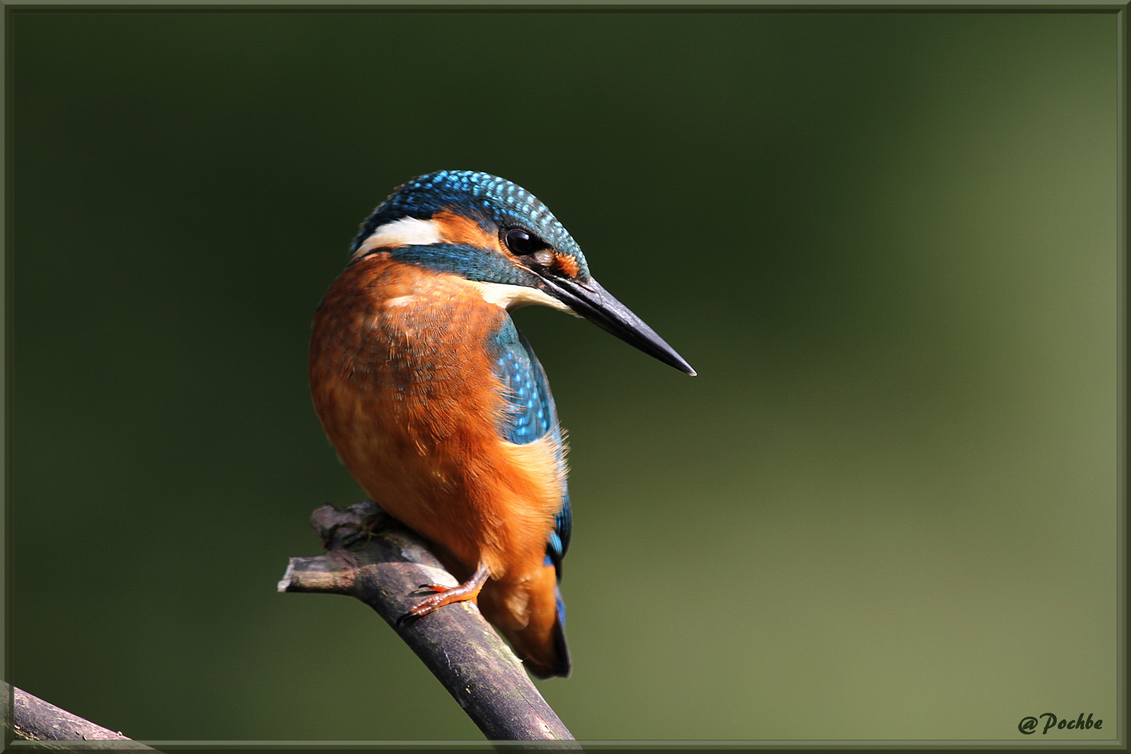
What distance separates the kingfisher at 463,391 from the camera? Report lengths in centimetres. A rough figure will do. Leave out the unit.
27
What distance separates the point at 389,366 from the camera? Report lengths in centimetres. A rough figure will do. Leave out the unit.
27
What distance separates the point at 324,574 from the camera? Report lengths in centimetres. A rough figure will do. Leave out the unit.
27
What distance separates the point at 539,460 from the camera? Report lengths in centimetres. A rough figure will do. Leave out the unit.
29
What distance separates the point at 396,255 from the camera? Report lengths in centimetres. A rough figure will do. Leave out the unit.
28
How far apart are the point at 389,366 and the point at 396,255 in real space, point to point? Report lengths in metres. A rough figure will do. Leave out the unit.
0.03
